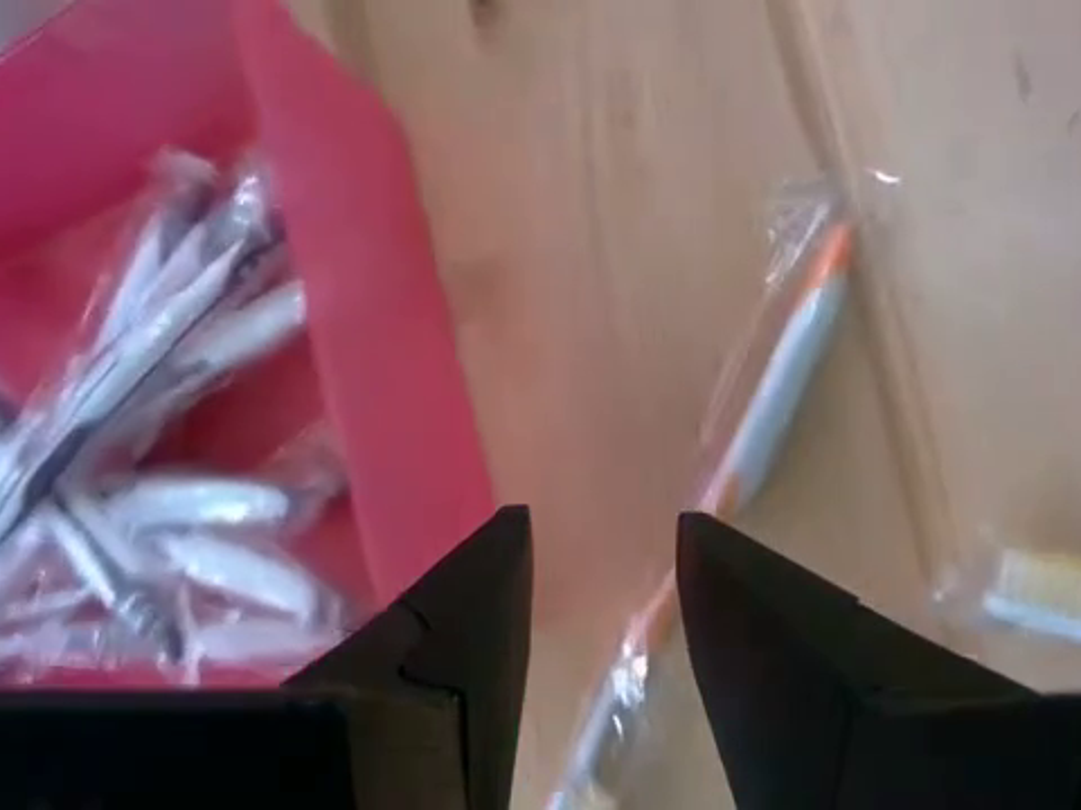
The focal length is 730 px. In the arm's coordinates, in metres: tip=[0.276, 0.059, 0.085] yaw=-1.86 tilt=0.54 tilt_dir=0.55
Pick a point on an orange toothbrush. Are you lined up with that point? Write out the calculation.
Orange toothbrush: at (769, 417)
Spot straight below the gripper: (710, 488)
Gap right in the picture: about 0.014 m
Gap up in the picture: about 0.018 m
Picture right, in the arm's axes = (cos(yaw), sin(yaw)) = (cos(-1.86), sin(-1.86)) = (-0.285, -0.958)
Picture up, in the arm's axes = (-sin(yaw), cos(yaw)) = (0.958, -0.285)
Move = gap right * picture right + gap up * picture up = 0.014 * (-0.285, -0.958) + 0.018 * (0.958, -0.285) = (0.013, -0.019) m
Goal = tip + move = (0.276, 0.059) + (0.013, -0.019) = (0.289, 0.040) m
Distance to move = sqrt(0.013^2 + (-0.019)^2) = 0.023 m
Lined up (within 0.02 m)? 0.023 >= 0.02, so no
